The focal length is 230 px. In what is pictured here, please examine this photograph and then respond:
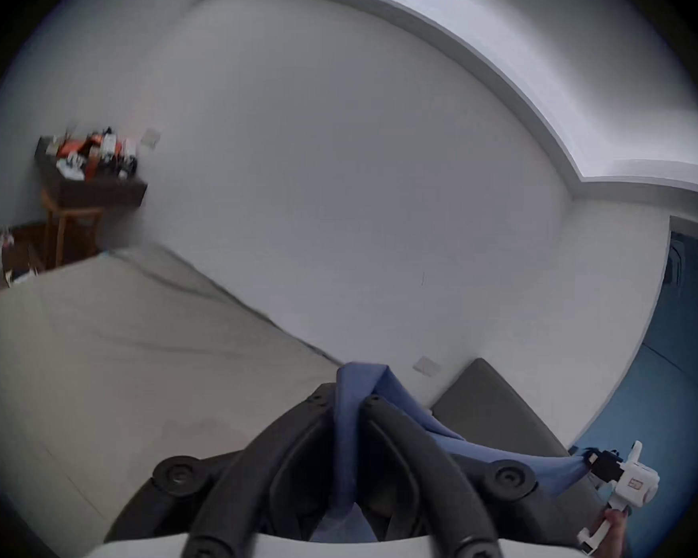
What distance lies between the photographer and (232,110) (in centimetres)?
88.8

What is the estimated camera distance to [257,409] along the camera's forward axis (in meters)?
0.627

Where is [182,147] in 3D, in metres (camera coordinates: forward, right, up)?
(0.911, -0.929, 0.756)

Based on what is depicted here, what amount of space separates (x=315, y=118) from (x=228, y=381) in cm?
120.5

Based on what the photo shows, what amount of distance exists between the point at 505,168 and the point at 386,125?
73.2 cm

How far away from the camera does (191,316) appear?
0.781 metres

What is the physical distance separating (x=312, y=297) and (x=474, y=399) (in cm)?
109.9

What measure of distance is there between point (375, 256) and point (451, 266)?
1.391ft

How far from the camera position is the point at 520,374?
3.373ft

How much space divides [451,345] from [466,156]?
1.090 meters

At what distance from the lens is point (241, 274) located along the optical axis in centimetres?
110.1

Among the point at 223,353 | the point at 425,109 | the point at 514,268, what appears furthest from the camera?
the point at 514,268

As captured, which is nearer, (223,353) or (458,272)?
(223,353)

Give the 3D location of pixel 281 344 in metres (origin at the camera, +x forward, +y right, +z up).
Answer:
(1.054, -0.333, -0.321)

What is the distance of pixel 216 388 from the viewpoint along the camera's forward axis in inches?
23.25

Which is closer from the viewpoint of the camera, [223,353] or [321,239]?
[223,353]

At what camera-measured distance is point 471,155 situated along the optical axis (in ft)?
3.296

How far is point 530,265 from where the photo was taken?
1151 mm

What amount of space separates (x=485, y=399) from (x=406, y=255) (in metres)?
0.923

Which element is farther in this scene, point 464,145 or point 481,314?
point 481,314

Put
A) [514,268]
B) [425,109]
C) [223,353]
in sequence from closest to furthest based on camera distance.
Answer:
[223,353], [425,109], [514,268]

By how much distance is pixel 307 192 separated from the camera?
102.6 cm

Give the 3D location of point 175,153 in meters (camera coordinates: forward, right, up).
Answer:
(0.913, -0.982, 0.734)
